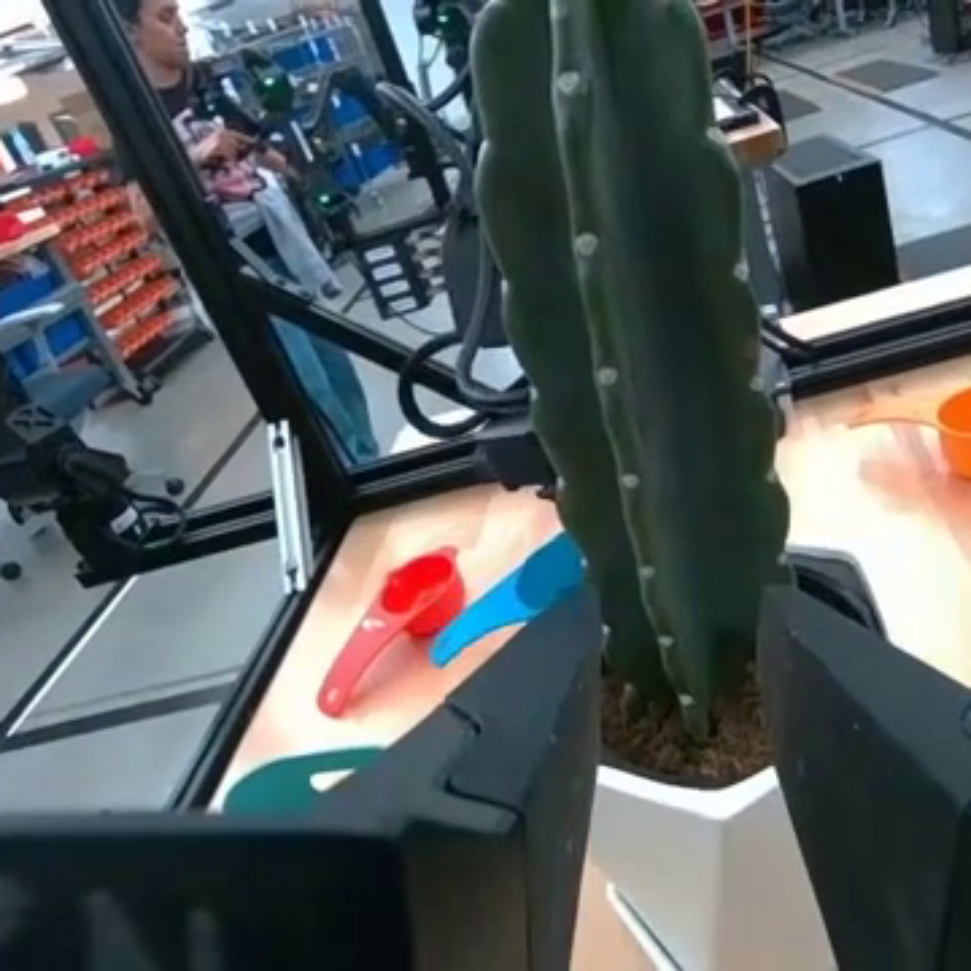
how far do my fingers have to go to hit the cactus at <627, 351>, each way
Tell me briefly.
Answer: Should be 0.7 cm left, 1.1 cm up and 11.2 cm forward.
